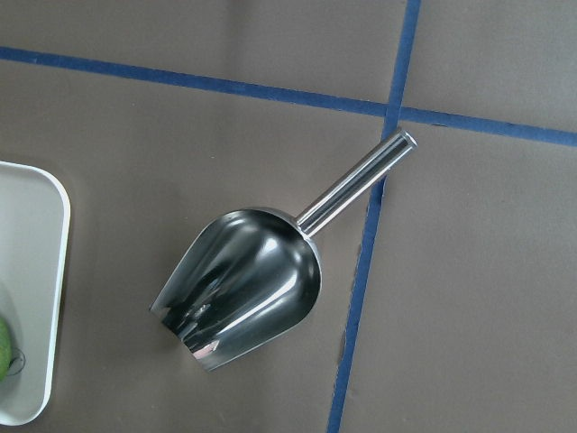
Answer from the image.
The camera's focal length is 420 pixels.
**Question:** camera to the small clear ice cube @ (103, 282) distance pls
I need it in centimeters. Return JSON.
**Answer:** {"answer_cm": null}

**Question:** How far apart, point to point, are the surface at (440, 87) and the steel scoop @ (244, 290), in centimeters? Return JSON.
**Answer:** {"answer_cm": 21.3}

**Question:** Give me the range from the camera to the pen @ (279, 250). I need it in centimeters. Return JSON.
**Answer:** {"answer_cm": null}

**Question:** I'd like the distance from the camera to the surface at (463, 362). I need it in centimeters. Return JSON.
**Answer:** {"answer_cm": 33.5}

